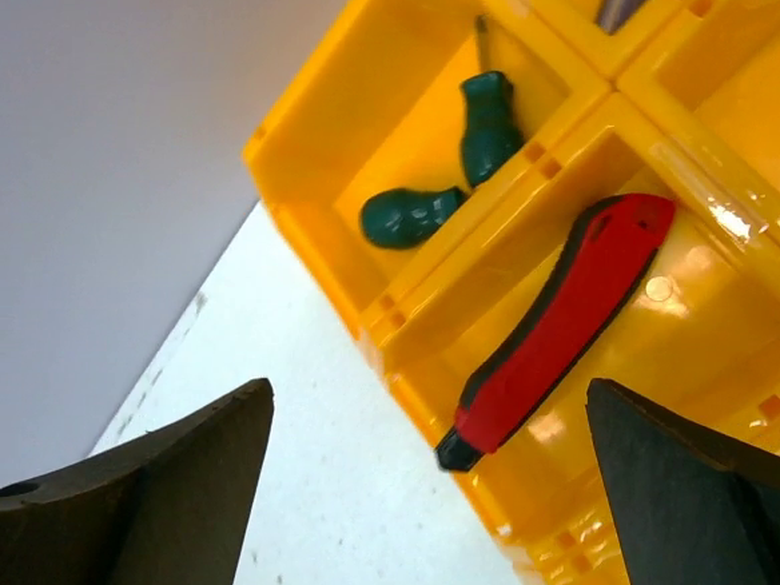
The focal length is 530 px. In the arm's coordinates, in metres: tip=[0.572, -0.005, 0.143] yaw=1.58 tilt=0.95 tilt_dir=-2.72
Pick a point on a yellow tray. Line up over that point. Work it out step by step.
Yellow tray: pixel (708, 107)
Spot straight below the gripper: (537, 364)
Offset right in the image ≈ 0.069 m
Offset up in the image ≈ 0.116 m
Image right, in the arm's axes = (cos(yaw), sin(yaw)) = (cos(1.58), sin(1.58)) = (-0.009, 1.000)
Image up, in the arm's axes = (-sin(yaw), cos(yaw)) = (-1.000, -0.009)
Move = offset right × image right + offset up × image up = 0.069 × (-0.009, 1.000) + 0.116 × (-1.000, -0.009) = (-0.117, 0.068) m
Goal = tip + move = (0.572, -0.005) + (-0.117, 0.068) = (0.455, 0.063) m
Length of the move = √((-0.117)² + 0.068²) = 0.135 m
Lined up to begin with (within 0.02 m)? 0.135 ≥ 0.02, so no
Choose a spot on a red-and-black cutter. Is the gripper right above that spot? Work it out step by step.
Red-and-black cutter: pixel (616, 238)
Spot straight below the gripper: (537, 364)
Offset right in the image ≈ 0.032 m
Offset up in the image ≈ 0.056 m
Image right, in the arm's axes = (cos(yaw), sin(yaw)) = (cos(1.58), sin(1.58)) = (-0.009, 1.000)
Image up, in the arm's axes = (-sin(yaw), cos(yaw)) = (-1.000, -0.009)
Move = offset right × image right + offset up × image up = 0.032 × (-0.009, 1.000) + 0.056 × (-1.000, -0.009) = (-0.056, 0.031) m
Goal = tip + move = (0.572, -0.005) + (-0.056, 0.031) = (0.516, 0.026) m
Length of the move = √((-0.056)² + 0.031²) = 0.064 m
Lined up (within 0.02 m)? 0.064 ≥ 0.02, so no
